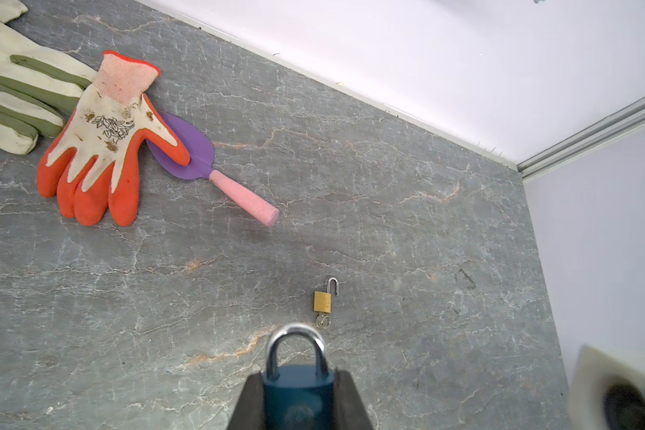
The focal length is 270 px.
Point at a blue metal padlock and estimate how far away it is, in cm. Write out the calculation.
Location: (296, 385)
Edges: (263, 387), (333, 387)
Size in pixels = 333 − 263 = 70 px
True size ≈ 2.1 cm
Depth = focal length × true size / size in pixels = 270 × 2.1 / 70 = 8.1 cm
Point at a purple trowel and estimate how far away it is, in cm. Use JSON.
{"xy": [200, 148], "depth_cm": 37.2}
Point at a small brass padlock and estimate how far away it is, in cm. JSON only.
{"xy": [321, 296], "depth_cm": 36.6}
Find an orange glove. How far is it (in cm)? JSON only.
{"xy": [87, 168], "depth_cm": 30.1}
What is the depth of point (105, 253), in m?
0.301
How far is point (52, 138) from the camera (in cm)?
31.5
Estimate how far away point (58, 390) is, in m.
0.255
